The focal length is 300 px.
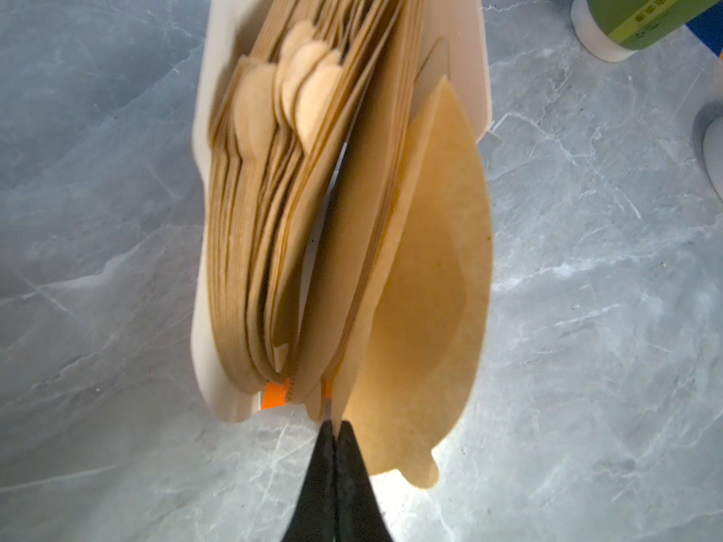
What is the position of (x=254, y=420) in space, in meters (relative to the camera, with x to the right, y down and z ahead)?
(-0.051, 0.066, 0.142)

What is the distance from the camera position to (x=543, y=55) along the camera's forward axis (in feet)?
0.769

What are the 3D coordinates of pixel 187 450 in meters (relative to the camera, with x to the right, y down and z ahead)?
(-0.079, 0.076, 0.132)

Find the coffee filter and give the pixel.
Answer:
[425, 290]

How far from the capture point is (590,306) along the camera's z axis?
209mm

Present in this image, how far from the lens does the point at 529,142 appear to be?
21.7 centimetres

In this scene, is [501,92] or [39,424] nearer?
[39,424]

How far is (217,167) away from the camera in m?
0.067

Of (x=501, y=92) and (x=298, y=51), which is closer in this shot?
(x=298, y=51)

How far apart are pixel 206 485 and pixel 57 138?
0.170 metres

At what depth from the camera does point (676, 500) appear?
0.204 metres

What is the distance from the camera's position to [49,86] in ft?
0.450

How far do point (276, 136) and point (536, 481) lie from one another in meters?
0.211

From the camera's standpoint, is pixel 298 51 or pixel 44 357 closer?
pixel 298 51

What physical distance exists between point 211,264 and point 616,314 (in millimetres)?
248

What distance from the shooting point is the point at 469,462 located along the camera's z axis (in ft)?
0.556

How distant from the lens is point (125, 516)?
0.401ft

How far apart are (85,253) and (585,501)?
11.47 inches
